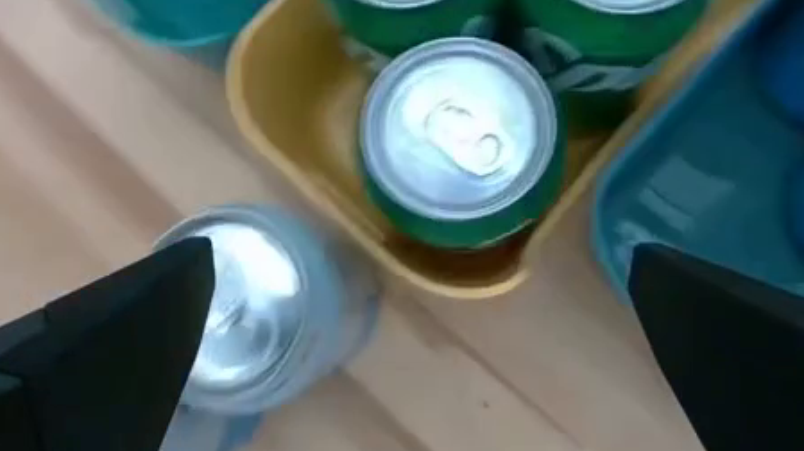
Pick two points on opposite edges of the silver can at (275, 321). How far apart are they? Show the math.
Actual size ≈ 5.5 cm
Endpoints: (257, 206), (288, 397)
Apparent size = √((288 − 257)² + (397 − 206)²) = 193 px
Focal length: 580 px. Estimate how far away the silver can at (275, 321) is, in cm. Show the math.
Depth = focal length × actual size ÷ apparent size = 580 × 5.5 ÷ 193 = 16.5 cm
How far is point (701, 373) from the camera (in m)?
0.087
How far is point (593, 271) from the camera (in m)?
0.266
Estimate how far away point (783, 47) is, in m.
0.246
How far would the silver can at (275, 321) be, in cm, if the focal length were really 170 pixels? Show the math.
Depth = focal length × actual size ÷ apparent size = 170 × 5.5 ÷ 193 = 4.8 cm
